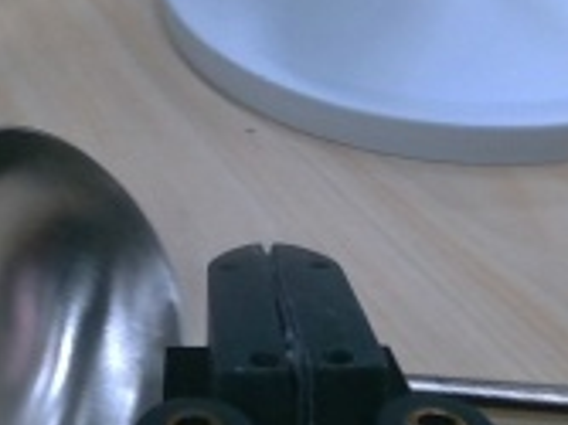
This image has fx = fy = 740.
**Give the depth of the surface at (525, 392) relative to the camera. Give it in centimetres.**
14.2 centimetres

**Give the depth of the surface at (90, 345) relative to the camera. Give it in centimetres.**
13.7 centimetres

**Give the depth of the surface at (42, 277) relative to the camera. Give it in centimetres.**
13.4 centimetres

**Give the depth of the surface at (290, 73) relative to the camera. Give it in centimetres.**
20.7 centimetres

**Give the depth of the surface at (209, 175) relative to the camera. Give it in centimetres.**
19.6 centimetres

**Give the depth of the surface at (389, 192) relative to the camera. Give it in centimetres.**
19.0 centimetres

